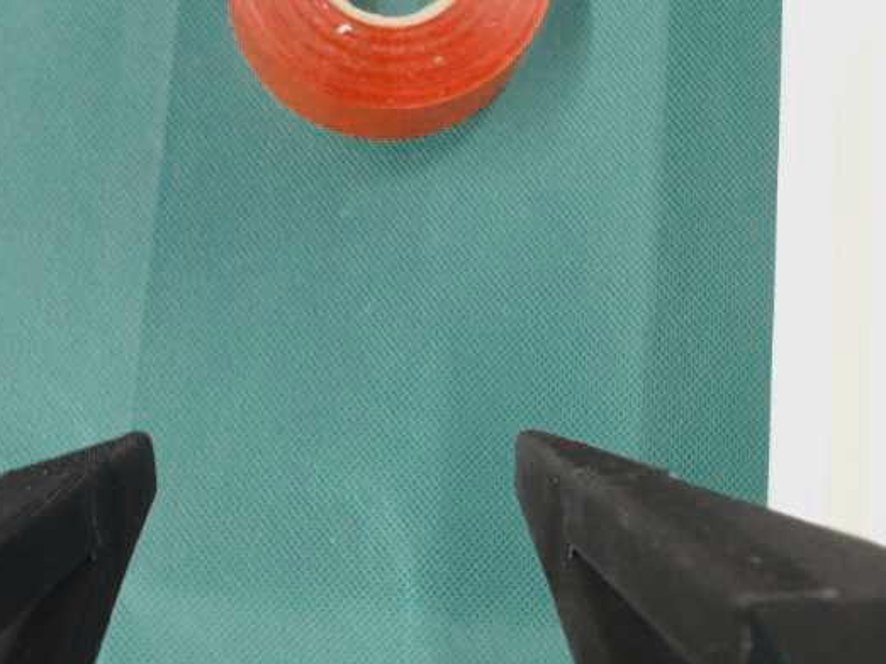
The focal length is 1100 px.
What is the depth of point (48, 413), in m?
0.25
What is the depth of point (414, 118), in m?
0.25
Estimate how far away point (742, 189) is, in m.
0.26
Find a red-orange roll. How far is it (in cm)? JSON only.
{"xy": [367, 75], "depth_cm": 24.0}
